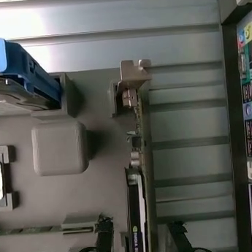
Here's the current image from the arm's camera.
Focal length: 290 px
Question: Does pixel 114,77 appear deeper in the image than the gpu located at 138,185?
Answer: Yes

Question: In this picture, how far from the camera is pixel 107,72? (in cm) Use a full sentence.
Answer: Pixel 107,72 lies at roughly 29.9 centimetres from the camera.

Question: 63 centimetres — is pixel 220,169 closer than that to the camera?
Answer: Yes

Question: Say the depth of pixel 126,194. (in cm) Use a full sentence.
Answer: Pixel 126,194 appears at a camera distance of 22.2 centimetres.

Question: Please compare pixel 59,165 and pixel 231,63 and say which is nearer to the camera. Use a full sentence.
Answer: Of pixel 59,165 and pixel 231,63, the shallower in depth is pixel 59,165.

